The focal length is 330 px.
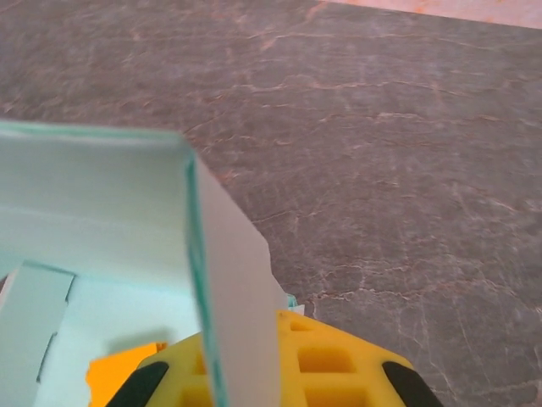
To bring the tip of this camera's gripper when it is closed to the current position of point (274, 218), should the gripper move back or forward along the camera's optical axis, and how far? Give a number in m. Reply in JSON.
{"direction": "forward", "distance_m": 0.154}

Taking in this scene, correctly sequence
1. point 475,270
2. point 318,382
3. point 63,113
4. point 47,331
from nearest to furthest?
point 318,382
point 47,331
point 475,270
point 63,113

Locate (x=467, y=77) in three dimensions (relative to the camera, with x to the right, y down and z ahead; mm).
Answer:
(182, -116, 310)

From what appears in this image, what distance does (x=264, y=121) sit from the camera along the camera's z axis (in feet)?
0.946

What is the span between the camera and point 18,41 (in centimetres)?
34.1

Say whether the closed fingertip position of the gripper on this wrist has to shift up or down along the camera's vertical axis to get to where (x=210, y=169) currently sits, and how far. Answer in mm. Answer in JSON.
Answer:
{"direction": "up", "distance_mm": 61}

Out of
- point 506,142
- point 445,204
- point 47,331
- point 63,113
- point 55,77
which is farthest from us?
point 55,77

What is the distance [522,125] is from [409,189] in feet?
0.413

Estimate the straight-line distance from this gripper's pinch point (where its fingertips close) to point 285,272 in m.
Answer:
0.135

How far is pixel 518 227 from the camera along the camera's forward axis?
0.241 meters

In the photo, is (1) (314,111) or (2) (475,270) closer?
(2) (475,270)

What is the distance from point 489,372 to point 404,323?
55mm

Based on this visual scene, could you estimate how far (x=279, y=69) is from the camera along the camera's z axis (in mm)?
318

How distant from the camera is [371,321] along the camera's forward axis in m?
0.213

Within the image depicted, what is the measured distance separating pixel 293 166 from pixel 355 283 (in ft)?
0.335

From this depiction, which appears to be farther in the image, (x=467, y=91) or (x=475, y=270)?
(x=467, y=91)

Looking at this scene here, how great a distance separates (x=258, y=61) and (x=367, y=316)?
250 mm

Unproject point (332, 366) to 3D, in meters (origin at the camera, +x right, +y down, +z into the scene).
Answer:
(0.013, 0.037, 0.073)

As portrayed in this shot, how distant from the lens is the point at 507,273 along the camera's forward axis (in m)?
0.225

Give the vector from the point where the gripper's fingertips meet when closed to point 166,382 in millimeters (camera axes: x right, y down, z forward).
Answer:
(-19, -3, -36)

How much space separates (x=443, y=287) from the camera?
222mm

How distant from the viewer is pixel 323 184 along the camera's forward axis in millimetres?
259

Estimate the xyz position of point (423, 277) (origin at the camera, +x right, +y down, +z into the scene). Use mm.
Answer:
(102, 53, 225)

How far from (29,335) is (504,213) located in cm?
32.2

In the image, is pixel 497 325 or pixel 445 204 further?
pixel 445 204

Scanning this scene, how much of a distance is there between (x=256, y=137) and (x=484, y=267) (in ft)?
0.646

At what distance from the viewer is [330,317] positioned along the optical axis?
21.4 centimetres
